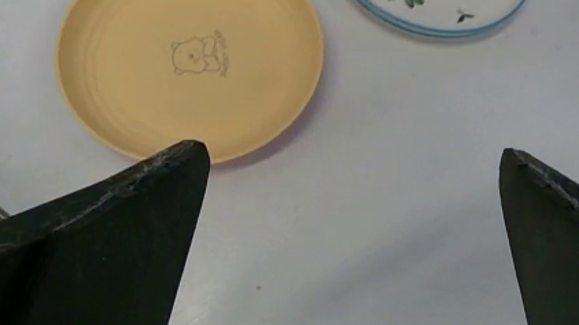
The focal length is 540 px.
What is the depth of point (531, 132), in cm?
48.5
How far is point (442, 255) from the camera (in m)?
0.425
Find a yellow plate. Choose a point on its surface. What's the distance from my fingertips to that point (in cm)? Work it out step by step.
Where the fingertips would meet: at (349, 158), depth ≈ 14.9 cm
Yellow plate: at (190, 41), depth ≈ 44.6 cm
Forward = object depth - fingertip depth = 44.6 - 14.9 = 29.7 cm
Right of the fingertips ≈ -14.5 cm
Down from the fingertips ≈ -6.3 cm
Distance = √(forward² + right² + down²) = √(29.7² + (-14.5)² + (-6.3)²) = 33.6 cm
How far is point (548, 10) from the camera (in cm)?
54.4
